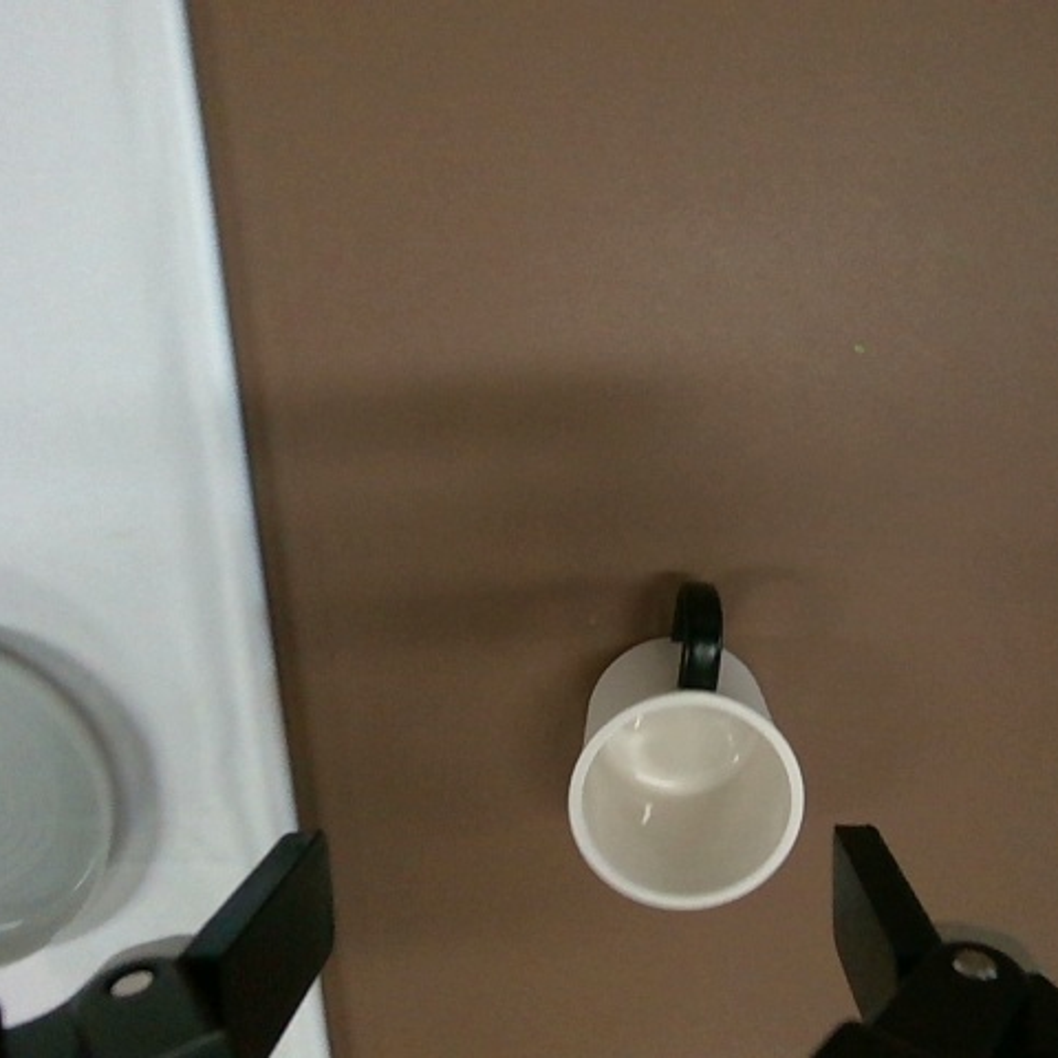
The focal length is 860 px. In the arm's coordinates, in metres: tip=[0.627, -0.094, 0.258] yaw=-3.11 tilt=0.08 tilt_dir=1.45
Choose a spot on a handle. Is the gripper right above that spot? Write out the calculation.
Handle: pixel (699, 629)
Going straight down, the gripper lands at: (617, 554)
Offset right in the picture ~ 0.036 m
Offset up in the picture ~ -0.021 m
Picture right, in the arm's axes = (cos(yaw), sin(yaw)) = (cos(-3.11), sin(-3.11)) = (-1.000, -0.032)
Picture up, in the arm's axes = (-sin(yaw), cos(yaw)) = (0.032, -1.000)
Move = offset right * picture right + offset up * picture up = 0.036 * (-1.000, -0.032) + (-0.021) * (0.032, -1.000) = (-0.037, 0.020) m
Goal = tip + move = (0.627, -0.094) + (-0.037, 0.020) = (0.590, -0.074) m
Distance to move = sqrt((-0.037)**2 + 0.020**2) = 0.042 m
Lined up (within 0.02 m)? 0.042 >= 0.02, so no
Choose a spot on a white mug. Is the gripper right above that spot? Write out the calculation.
White mug: pixel (688, 783)
Going straight down, the gripper lands at: (617, 554)
Offset right in the picture ~ 0.034 m
Offset up in the picture ~ -0.116 m
Picture right, in the arm's axes = (cos(yaw), sin(yaw)) = (cos(-3.11), sin(-3.11)) = (-1.000, -0.032)
Picture up, in the arm's axes = (-sin(yaw), cos(yaw)) = (0.032, -1.000)
Move = offset right * picture right + offset up * picture up = 0.034 * (-1.000, -0.032) + (-0.116) * (0.032, -1.000) = (-0.038, 0.115) m
Goal = tip + move = (0.627, -0.094) + (-0.038, 0.115) = (0.589, 0.021) m
Distance to move = sqrt((-0.038)**2 + 0.115**2) = 0.121 m
Lined up (within 0.02 m)? 0.121 >= 0.02, so no
